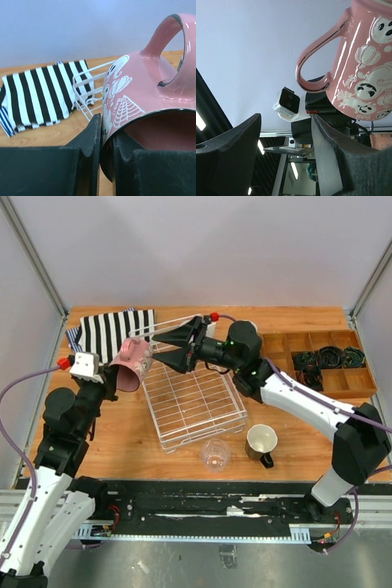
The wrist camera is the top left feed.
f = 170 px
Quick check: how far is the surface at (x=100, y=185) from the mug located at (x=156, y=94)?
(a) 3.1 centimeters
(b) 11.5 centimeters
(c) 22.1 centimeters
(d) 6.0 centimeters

d

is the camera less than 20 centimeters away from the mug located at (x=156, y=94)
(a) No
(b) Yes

b

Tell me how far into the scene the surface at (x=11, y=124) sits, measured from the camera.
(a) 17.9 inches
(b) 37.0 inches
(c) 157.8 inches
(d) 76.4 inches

a

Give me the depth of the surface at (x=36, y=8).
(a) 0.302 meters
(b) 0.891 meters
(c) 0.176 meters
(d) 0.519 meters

d

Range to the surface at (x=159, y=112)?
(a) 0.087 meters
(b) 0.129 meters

a

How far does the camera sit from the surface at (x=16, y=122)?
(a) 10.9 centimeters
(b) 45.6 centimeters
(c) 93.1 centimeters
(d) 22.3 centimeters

b

